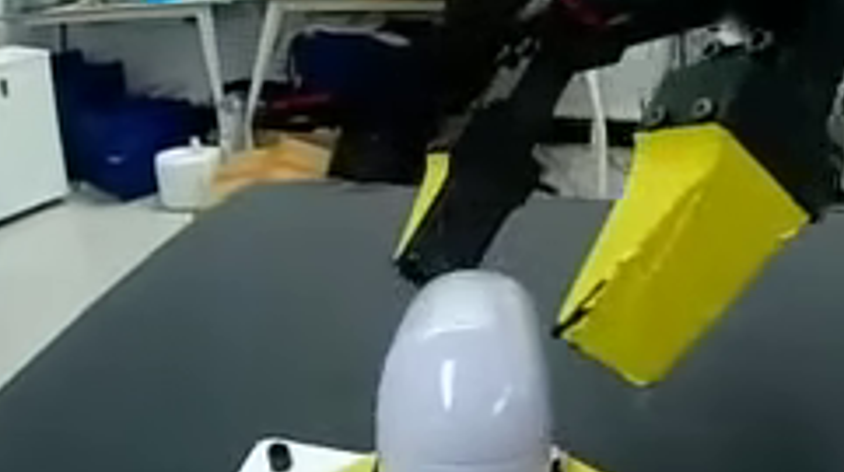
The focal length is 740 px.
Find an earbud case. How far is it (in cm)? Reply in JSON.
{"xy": [464, 417], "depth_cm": 8.6}
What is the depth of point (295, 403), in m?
0.403
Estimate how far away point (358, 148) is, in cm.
255.9
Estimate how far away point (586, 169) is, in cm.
294.2
